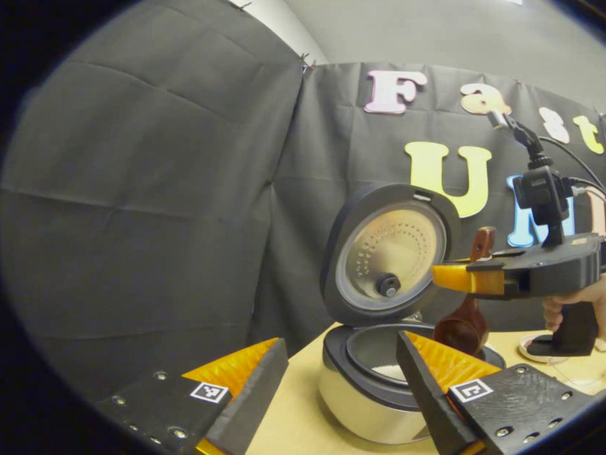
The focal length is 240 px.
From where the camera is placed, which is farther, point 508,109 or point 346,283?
point 508,109

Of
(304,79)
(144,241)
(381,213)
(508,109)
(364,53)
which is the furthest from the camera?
(364,53)

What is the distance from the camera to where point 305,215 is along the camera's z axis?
90.6cm

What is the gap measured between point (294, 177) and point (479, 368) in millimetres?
936

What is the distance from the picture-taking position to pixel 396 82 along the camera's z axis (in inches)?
35.52

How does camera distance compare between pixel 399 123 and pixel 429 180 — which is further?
pixel 399 123

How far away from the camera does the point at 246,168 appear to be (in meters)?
0.817

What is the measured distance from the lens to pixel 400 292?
1.299 feet

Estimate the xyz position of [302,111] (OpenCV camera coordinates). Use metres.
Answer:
(-0.026, -0.644, 1.010)

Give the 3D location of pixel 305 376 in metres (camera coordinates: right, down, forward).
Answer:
(-0.012, 0.365, 0.408)

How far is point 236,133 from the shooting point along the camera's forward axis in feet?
2.518

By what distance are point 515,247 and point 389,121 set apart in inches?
32.28

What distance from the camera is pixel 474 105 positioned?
0.725 meters

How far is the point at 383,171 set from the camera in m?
0.857

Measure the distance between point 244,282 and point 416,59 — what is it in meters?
2.868

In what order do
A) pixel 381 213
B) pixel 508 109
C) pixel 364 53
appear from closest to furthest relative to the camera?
pixel 381 213 → pixel 508 109 → pixel 364 53

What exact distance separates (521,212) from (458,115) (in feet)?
1.878

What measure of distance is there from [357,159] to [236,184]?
19.34 inches

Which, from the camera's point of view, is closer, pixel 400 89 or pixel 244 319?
pixel 244 319

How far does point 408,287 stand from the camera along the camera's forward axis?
0.402 m

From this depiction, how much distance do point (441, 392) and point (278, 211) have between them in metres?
0.902

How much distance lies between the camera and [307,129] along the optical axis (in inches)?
38.53

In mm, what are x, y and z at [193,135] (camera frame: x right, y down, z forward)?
(-358, -323, 626)
